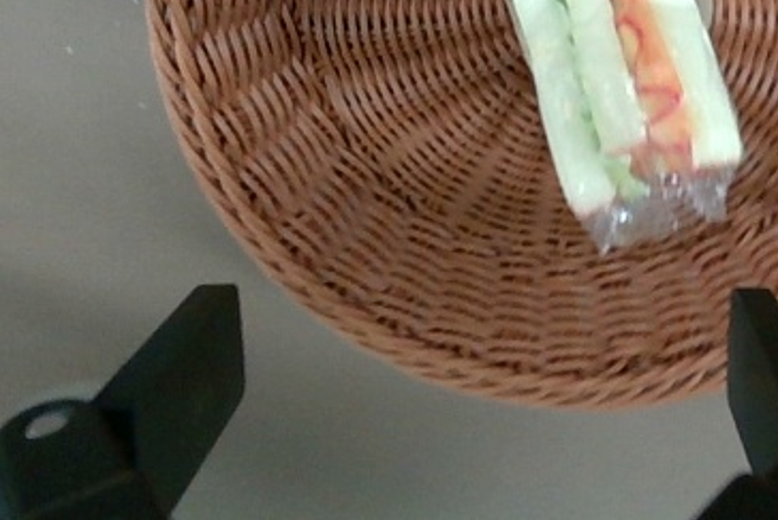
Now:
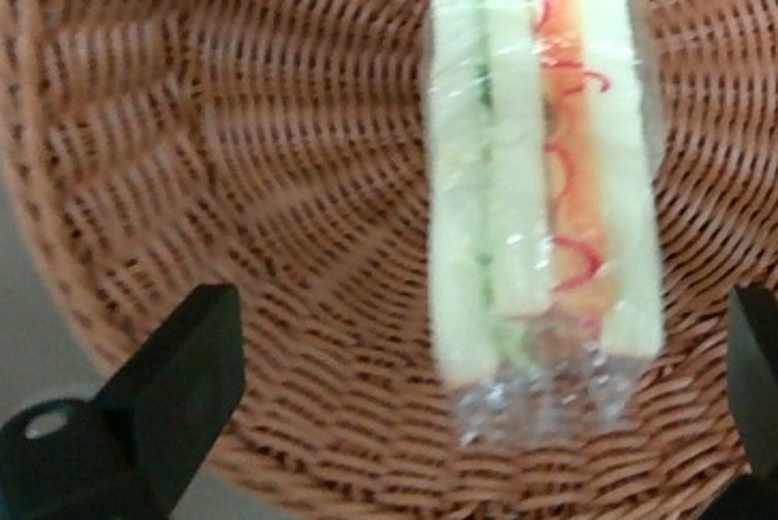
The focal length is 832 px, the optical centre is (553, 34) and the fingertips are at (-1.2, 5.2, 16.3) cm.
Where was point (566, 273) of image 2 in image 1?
[654, 109]
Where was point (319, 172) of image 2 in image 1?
[433, 112]
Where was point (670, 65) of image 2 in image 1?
out of view
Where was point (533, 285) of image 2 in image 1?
[629, 120]
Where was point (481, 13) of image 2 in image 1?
out of view
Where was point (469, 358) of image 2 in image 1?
[591, 192]
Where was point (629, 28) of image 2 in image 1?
out of view
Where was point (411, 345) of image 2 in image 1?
[542, 246]
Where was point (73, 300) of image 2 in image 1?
[263, 249]
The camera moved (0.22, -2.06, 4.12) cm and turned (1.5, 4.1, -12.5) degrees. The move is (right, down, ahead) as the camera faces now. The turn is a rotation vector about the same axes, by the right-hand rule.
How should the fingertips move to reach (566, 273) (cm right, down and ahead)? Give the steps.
In image 1: (654, 109)
Lens distortion: small
Without the rotation = (654, 109) rotated by (-1.5, -4.1, 12.5) degrees = (574, 144)
Parallax in y = 144 - 273 = -129 px
Pixels from centre = 144 - 34 = 110 px
Depth = (focal length × move down - pixels from centre × move ahead) / parallax = (832 × (-2.06) - 110 × 4.12) / (-129) = (-1713.92 - 453.2) / (-129) = -2167.12 / (-129) = 16.8 cm
Right of the camera = (x - centre x) × depth / focal length = (566 - 553) × 16.8 / 832 = 0.3 cm
Down from the camera = (y - centre y) × depth / focal length = (273 - 34) × 16.8 / 832 = 4.8 cm
Offset = (right, down, depth) - fingertips = (0.3, 4.8, 16.8) - (-1.2, 5.2, 16.3) = (1.5, -0.4, 0.5) cm
Is that point where the fingertips would close? yes
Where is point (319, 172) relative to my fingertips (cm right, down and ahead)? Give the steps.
In image 1: (433, 112)
Lens distortion: small
Without the rotation = (433, 112) rotated by (-1.5, -4.1, 12.5) degrees = (355, 100)
Parallax in y = 100 - 172 = -72 px
Pixels from centre = 100 - 34 = 66 px
Depth = (focal length × move down - pixels from centre × move ahead) / parallax = (832 × (-2.06) - 66 × 4.12) / (-72) = (-1713.92 - 271.92) / (-72) = -1985.84 / (-72) = 27.6 cm
Right of the camera = (x - centre x) × depth / focal length = (319 - 553) × 27.6 / 832 = -7.8 cm
Down from the camera = (y - centre y) × depth / focal length = (172 - 34) × 27.6 / 832 = 4.6 cm
Offset = (right, down, depth) - fingertips = (-7.8, 4.6, 27.6) - (-1.2, 5.2, 16.3) = (-6.6, -0.6, 11.3) cm
Is that point where the fingertips would close? no
